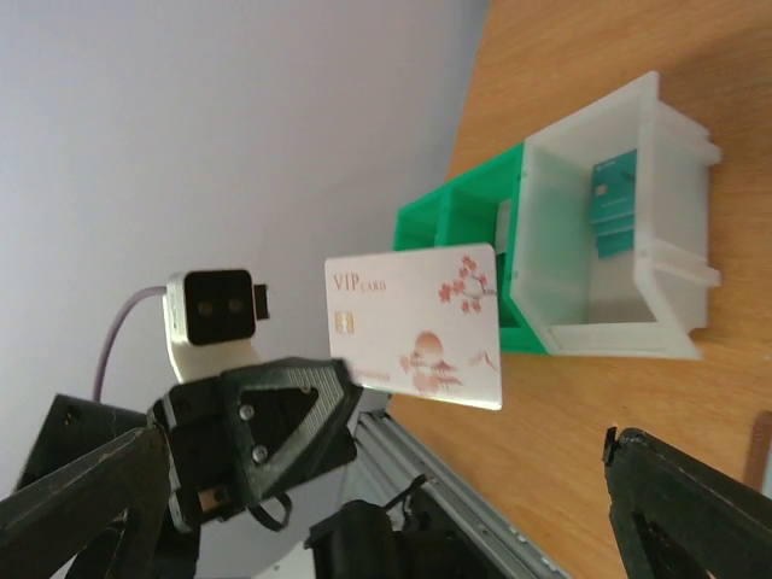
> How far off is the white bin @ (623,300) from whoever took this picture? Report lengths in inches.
It's roughly 14.8 inches from the lens.
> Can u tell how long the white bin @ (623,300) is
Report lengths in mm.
186 millimetres.
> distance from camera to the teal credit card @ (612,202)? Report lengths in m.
0.387 metres, roughly.
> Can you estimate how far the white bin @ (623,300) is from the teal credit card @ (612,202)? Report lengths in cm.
The distance is about 8.2 centimetres.
